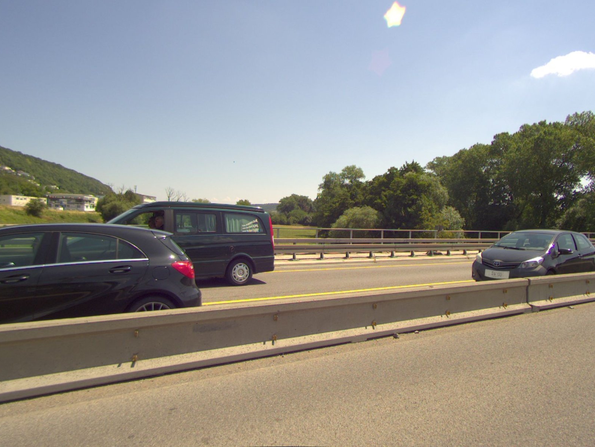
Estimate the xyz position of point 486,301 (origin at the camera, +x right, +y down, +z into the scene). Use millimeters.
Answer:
(3246, 1284, 6360)

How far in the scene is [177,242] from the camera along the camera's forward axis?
14.9 ft

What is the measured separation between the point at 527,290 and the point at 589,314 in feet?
3.17

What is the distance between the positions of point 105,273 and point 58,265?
1.55ft

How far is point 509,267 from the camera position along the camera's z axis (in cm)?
906

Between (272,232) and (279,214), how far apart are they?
59 centimetres

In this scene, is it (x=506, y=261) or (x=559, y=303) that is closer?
(x=559, y=303)

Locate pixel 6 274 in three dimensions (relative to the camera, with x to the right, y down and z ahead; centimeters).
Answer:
(-276, 46, 341)

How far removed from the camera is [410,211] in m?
69.8

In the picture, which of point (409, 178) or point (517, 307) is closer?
point (517, 307)

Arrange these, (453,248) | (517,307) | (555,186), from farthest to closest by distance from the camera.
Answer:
(555,186) > (453,248) > (517,307)

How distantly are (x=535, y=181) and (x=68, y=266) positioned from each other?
94846 millimetres

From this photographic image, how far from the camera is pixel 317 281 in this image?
938cm

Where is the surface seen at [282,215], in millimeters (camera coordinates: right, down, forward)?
(-400, -199, 9572)

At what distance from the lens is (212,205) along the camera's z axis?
8.73 metres

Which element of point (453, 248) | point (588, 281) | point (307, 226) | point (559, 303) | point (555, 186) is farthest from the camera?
point (555, 186)

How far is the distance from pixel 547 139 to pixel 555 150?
4.39 m

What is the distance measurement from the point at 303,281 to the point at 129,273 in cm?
558

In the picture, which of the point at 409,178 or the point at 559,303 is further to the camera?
the point at 409,178

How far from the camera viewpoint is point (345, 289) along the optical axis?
8291mm

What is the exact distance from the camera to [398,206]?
72320mm

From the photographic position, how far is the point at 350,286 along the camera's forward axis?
348 inches

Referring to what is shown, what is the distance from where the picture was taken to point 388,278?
10.4m
